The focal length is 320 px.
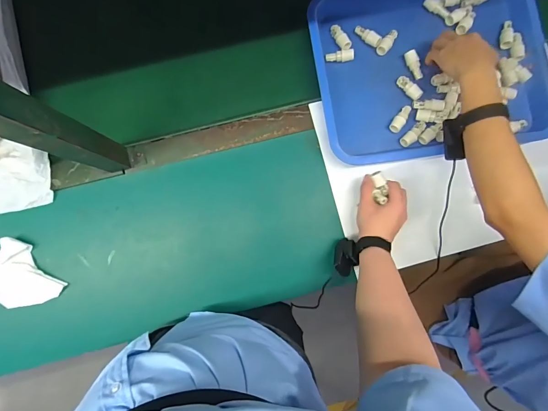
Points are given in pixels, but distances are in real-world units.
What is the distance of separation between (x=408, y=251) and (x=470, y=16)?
0.48 m

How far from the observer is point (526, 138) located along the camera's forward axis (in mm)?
629

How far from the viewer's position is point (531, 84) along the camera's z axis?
0.63 metres

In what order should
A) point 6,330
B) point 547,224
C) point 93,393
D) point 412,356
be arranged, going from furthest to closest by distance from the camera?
point 6,330 > point 547,224 > point 412,356 > point 93,393

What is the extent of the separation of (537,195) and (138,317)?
0.66 metres

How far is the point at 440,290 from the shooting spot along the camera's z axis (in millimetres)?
743

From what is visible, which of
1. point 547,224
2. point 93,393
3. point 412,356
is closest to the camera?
point 93,393

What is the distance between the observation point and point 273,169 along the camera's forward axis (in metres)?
0.64

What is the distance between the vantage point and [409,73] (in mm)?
620

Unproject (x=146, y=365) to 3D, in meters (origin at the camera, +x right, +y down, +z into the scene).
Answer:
(-0.133, 0.167, 0.333)

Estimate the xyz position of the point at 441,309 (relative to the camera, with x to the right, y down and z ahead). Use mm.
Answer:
(392, 243, 745)

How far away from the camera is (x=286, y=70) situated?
2.310 feet

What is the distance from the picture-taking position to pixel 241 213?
0.64 meters

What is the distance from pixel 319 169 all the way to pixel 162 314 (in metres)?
0.41

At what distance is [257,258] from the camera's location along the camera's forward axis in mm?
648

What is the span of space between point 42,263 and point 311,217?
51.3cm

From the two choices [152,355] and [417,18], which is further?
[417,18]

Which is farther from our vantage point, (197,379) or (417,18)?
(417,18)

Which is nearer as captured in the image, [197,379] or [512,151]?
[197,379]

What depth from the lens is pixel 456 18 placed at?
0.63 meters

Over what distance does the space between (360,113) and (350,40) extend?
149 millimetres

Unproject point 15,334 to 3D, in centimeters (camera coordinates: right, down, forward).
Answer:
(-47.0, 23.5, 58.0)

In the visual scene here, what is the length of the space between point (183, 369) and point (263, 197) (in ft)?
1.23
